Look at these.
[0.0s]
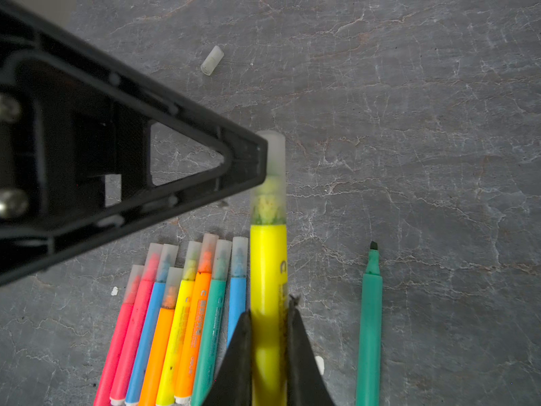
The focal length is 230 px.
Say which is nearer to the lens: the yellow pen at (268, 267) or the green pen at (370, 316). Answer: The yellow pen
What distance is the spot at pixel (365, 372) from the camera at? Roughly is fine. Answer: 172 millimetres
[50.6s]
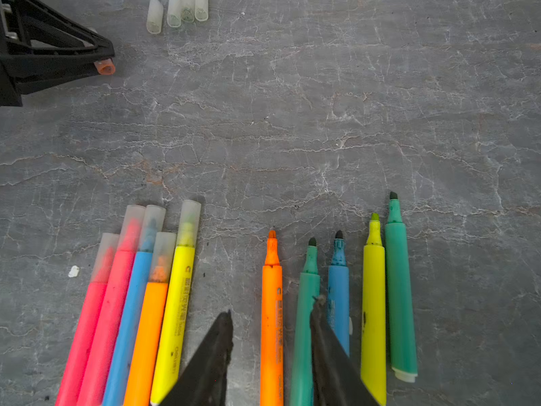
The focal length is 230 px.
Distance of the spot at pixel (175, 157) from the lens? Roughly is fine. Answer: 215 millimetres
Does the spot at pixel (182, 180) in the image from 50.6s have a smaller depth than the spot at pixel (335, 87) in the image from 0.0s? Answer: Yes
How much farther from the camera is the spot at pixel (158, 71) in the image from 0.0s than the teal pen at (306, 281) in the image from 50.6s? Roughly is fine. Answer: 171 millimetres
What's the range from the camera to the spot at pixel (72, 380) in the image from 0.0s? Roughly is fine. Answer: 233 millimetres
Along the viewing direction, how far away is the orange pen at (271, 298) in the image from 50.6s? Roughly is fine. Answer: 164 millimetres
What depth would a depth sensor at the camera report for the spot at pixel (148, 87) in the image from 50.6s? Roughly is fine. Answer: 238 millimetres
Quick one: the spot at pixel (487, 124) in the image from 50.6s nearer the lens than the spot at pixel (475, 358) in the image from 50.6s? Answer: No
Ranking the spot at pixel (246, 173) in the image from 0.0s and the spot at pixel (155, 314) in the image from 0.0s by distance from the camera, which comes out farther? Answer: The spot at pixel (155, 314) in the image from 0.0s
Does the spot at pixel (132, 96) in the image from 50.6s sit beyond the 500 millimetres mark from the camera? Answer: No
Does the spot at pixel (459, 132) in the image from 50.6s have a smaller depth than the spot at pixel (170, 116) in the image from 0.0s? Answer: No
